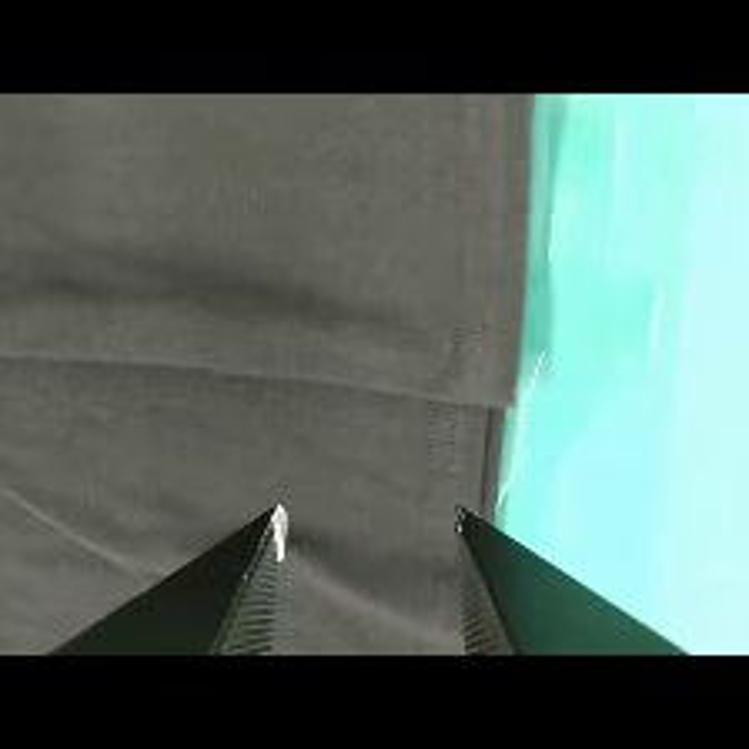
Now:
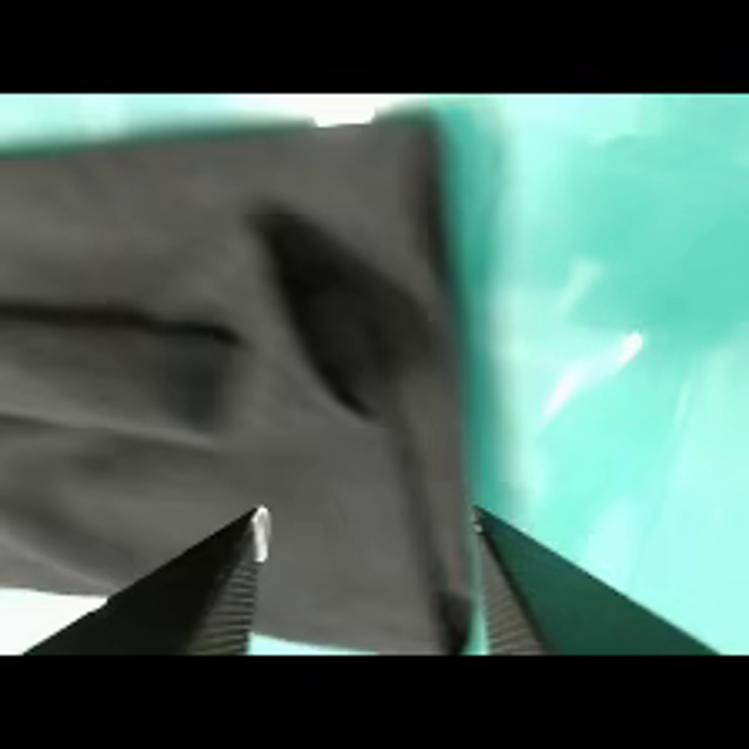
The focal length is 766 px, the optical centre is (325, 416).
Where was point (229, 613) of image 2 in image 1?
on the gripper
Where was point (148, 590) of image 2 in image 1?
on the gripper
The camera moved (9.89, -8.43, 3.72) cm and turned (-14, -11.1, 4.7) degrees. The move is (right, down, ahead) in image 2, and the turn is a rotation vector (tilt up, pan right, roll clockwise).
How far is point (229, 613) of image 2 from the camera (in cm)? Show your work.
In image 1: it moves with the camera, so can't triangulate
Estimated depth: about 13.5 cm
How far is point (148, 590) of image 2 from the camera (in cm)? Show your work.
In image 1: it moves with the camera, so can't triangulate
Estimated depth: about 12.4 cm
